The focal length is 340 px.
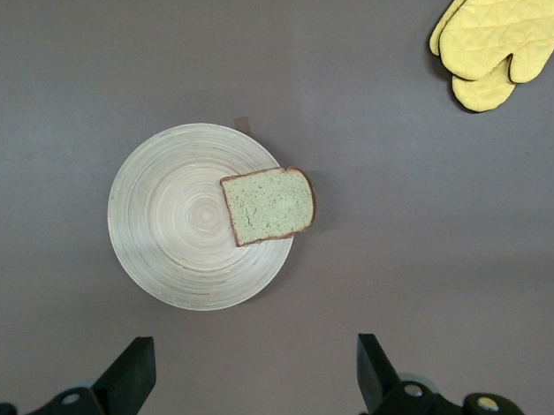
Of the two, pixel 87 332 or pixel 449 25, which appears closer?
pixel 449 25

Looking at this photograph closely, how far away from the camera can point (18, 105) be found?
0.569 meters

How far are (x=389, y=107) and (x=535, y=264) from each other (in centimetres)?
37.6

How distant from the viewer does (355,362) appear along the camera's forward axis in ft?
1.981

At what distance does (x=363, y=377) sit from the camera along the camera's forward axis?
0.134 m

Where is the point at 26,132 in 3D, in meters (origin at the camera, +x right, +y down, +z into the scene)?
(-0.420, -0.126, 0.573)

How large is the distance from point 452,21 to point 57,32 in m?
0.628

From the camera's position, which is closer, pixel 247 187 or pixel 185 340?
pixel 247 187

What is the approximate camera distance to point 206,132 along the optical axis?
535 millimetres

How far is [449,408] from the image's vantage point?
101 mm

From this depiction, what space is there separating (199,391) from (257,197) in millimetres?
373

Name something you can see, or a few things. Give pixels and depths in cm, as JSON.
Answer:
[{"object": "bread", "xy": [269, 205], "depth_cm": 53.2}, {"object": "plate", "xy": [166, 235], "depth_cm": 57.5}]

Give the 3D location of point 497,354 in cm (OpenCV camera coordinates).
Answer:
(39.4, 26.3, 60.1)

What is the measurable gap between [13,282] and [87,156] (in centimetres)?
25.9

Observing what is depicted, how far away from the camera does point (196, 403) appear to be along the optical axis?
61.2 centimetres

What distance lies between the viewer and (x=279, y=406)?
611 mm

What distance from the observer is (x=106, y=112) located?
0.571 metres
